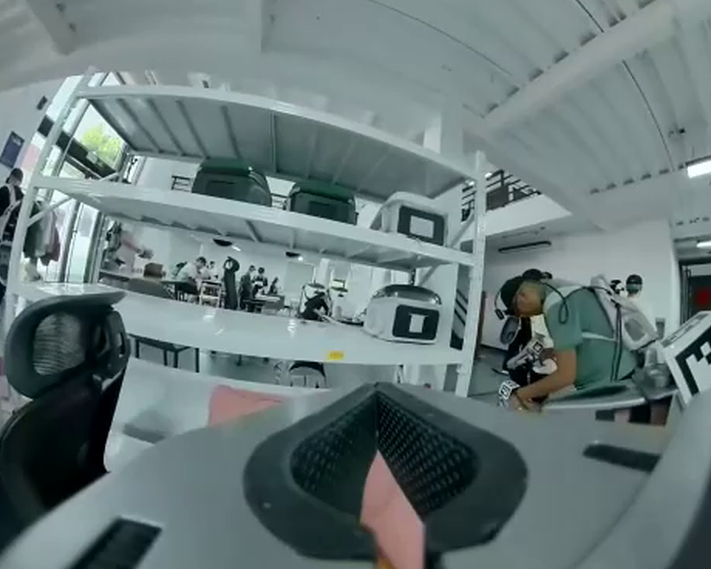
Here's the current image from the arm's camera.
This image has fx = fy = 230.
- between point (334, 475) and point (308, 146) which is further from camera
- Point (308, 146).
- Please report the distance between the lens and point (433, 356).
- 885 millimetres.
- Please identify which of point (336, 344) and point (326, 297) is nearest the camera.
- Point (336, 344).
